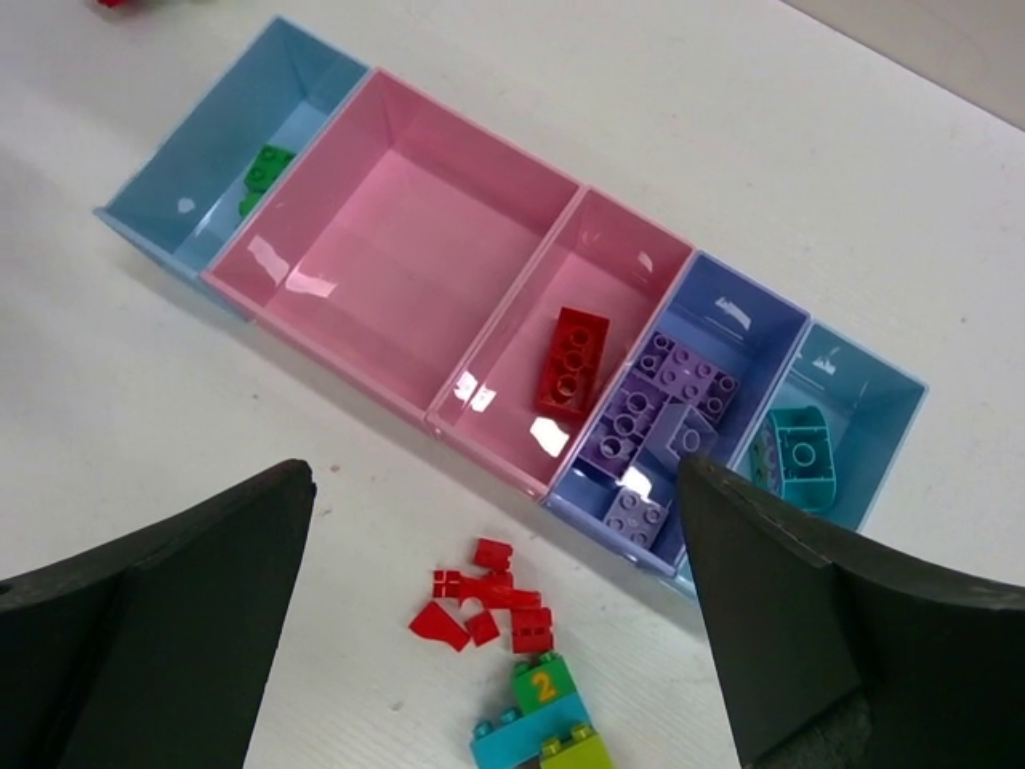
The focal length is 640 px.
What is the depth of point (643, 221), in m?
0.365
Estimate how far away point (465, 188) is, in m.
0.438
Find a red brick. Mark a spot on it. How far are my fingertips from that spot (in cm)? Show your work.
Where the fingertips would meet: pixel (493, 471), depth ≈ 14.9 cm
Red brick: pixel (572, 361), depth ≈ 39.8 cm
Ahead = object depth - fingertip depth = 39.8 - 14.9 = 24.9 cm
Right of the fingertips ≈ 4.1 cm
Down from the fingertips ≈ -3.7 cm
Total distance = sqrt(ahead^2 + right^2 + down^2) = sqrt(24.9^2 + 4.1^2 + (-3.7)^2) = 25.5 cm
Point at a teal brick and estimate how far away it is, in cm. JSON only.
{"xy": [796, 457], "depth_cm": 37.2}
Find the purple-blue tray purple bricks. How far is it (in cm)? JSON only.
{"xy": [665, 417], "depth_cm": 37.6}
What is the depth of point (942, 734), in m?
0.061
